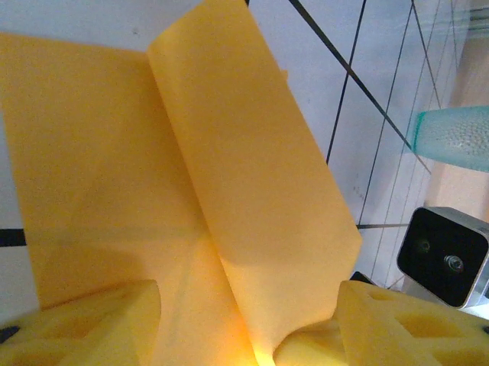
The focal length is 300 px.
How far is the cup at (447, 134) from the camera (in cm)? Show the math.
Physical size ≈ 6.4 cm
Opposite edges: (447, 108), (447, 163)
Size in pixels = 163 - 108 = 55 px
Depth = focal length * physical size / size in pixels = 300 * 6.4 / 55 = 34.9 cm
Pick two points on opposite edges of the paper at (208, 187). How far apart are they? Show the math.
Physical size ≈ 7.8 cm
Opposite edges: (23, 219), (326, 167)
Size in pixels = sqrt((326 - 23)^2 + (219 - 167)^2) = 307 px
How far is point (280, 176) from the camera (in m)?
0.088
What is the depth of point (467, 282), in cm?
14.6
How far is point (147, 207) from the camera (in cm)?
9.0
